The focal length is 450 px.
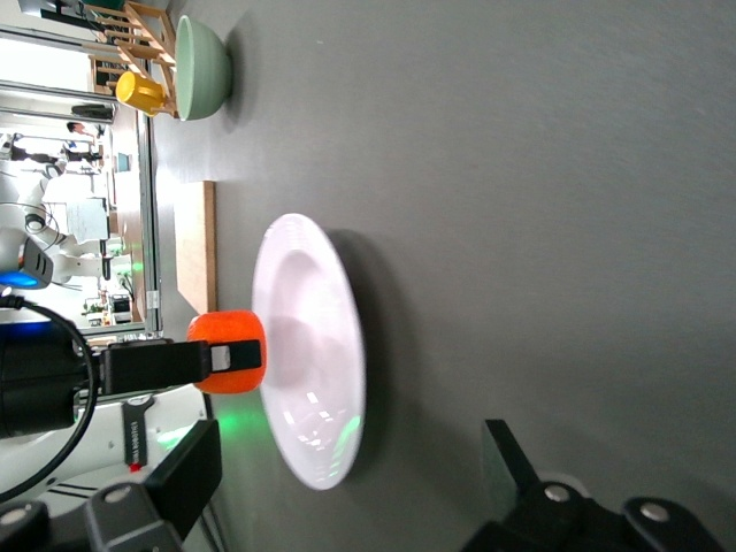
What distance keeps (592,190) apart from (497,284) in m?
0.065

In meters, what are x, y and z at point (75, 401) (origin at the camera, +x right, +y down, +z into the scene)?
(-0.213, 0.090, 0.318)

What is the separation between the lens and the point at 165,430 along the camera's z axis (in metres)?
0.810

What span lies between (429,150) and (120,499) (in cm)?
22.3

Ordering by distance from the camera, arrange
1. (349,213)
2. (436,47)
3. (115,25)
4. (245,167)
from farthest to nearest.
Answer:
(115,25) > (245,167) > (349,213) > (436,47)

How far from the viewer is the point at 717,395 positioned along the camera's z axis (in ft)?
0.478

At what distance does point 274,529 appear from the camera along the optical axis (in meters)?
0.548

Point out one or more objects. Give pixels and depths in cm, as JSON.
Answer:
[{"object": "orange", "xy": [228, 324], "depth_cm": 39.0}, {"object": "plate", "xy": [316, 334], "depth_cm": 38.2}]

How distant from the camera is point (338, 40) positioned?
1.132 feet

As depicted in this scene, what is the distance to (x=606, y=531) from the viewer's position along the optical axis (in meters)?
0.098

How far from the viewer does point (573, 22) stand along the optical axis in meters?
0.180

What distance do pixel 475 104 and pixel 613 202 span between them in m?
0.092

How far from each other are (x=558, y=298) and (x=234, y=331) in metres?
0.282

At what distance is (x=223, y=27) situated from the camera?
24.60 inches

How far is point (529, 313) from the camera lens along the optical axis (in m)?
0.207

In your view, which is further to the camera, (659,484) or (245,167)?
(245,167)

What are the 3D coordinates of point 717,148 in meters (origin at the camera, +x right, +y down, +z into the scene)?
(0.111, -0.042, 0.142)

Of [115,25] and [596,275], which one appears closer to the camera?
[596,275]
